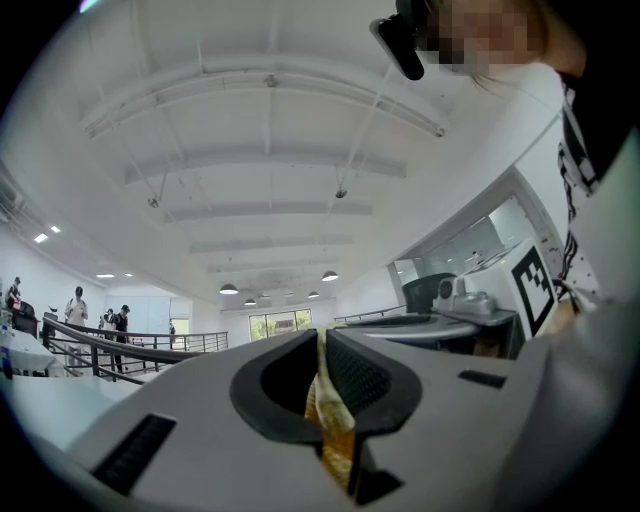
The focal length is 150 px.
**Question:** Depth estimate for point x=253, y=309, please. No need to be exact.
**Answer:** About 6.2 m

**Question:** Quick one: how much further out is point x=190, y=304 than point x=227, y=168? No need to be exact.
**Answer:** About 1.8 m

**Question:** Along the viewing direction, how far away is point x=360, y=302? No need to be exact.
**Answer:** About 5.5 m

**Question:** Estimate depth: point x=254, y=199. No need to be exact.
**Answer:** About 3.1 m

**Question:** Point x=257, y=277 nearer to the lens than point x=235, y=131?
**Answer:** No

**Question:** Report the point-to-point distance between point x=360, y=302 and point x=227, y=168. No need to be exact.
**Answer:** About 5.7 m

